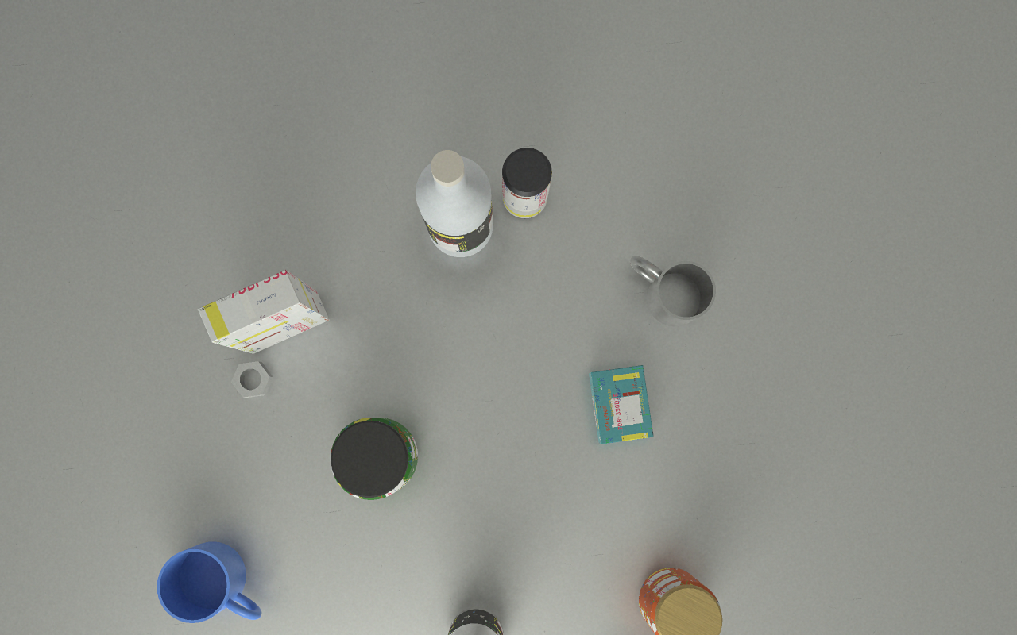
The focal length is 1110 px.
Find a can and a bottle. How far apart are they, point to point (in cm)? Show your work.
Can: at (526, 182), depth ≈ 117.2 cm
Bottle: at (455, 204), depth ≈ 107.6 cm
Offset in the image plane ≈ 7.7 cm
Depth offset = 117.2 - 107.6 = 9.6 cm
Straight-line distance = √(offset in the image plane² + depth offset²) = √(7.7² + 9.6²) = 12.3 cm
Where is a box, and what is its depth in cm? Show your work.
Position in the image: (620, 405)
Opposite edges: (616, 369), (626, 440)
Span in the image = √((626 - 616)² + (440 - 369)²) = 72 px
Physical span ≈ 8.0 cm
Distance from the camera = focal length × physical span / span in the image = 1110 × 8.0 / 72 = 123.3 cm
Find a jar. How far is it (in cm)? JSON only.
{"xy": [679, 604], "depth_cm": 113.6}
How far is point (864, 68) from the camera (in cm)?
132.3
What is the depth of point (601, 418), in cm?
124.8
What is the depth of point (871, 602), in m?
1.264
